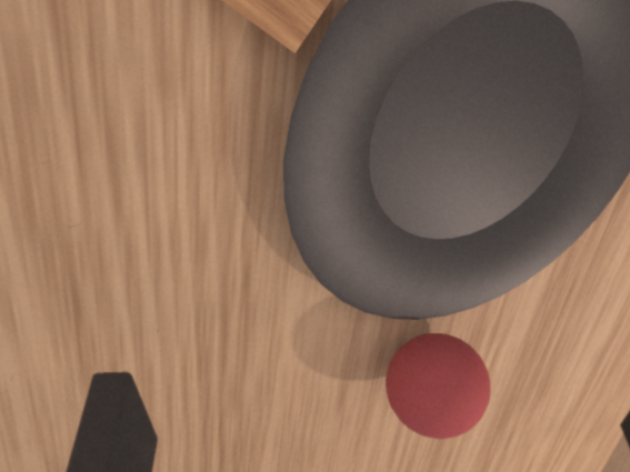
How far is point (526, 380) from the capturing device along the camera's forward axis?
42.5 cm

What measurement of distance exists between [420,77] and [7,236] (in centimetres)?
17.3

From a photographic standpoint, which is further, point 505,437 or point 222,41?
point 505,437

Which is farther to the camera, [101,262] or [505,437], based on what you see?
[505,437]

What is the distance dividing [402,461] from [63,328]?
26.3 centimetres

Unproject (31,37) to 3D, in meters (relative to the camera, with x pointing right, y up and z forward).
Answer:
(-0.089, 0.063, 0.189)

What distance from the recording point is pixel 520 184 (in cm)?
30.9

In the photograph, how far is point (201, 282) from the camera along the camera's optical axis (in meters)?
0.27

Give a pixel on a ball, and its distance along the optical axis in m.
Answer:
(438, 385), 0.305 m

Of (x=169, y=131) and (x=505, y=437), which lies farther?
(x=505, y=437)

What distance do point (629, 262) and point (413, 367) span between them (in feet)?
0.60

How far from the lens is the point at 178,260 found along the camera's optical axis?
25.5 centimetres

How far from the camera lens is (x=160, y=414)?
0.984ft

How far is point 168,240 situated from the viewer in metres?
0.25

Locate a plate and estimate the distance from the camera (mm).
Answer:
(469, 129), 276 mm

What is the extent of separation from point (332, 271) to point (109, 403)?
176mm

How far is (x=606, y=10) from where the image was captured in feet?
0.86

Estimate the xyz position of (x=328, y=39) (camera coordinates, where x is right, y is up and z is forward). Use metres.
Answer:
(0.005, 0.070, 0.214)

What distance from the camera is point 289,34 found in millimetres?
200
